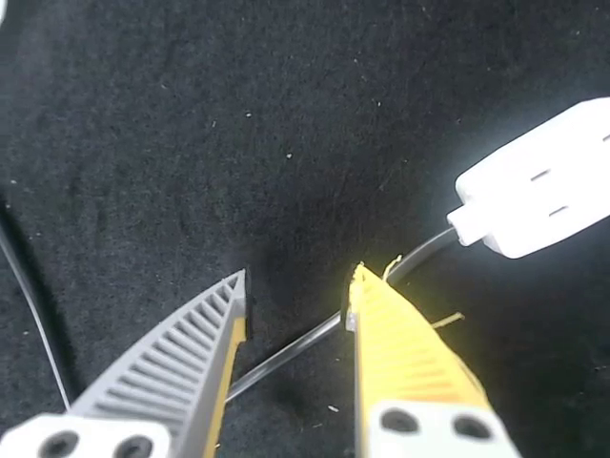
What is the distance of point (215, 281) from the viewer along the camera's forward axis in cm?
14.1

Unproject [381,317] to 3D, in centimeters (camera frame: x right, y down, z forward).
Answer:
(2.1, 2.2, 10.5)

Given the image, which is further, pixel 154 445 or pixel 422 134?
pixel 422 134

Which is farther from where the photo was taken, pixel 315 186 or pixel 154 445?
pixel 315 186

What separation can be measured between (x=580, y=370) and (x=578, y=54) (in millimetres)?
105

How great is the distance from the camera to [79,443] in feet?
0.22

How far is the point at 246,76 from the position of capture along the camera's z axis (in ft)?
0.45

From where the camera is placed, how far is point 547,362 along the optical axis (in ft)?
0.48

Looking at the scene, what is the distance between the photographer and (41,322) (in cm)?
14.0

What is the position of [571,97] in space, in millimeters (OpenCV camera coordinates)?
(90, -41, 141)

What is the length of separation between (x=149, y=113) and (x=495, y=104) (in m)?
0.11

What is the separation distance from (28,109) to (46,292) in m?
0.06

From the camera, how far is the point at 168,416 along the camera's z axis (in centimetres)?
7.6

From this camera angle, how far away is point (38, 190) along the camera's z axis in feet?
0.45

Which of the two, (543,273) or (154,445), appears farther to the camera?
(543,273)

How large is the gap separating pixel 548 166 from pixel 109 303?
13.9 centimetres

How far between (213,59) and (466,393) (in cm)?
11.4

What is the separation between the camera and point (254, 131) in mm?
137

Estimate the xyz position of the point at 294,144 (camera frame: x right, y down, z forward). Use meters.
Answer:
(0.000, -0.026, 0.138)

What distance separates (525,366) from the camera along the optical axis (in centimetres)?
14.7
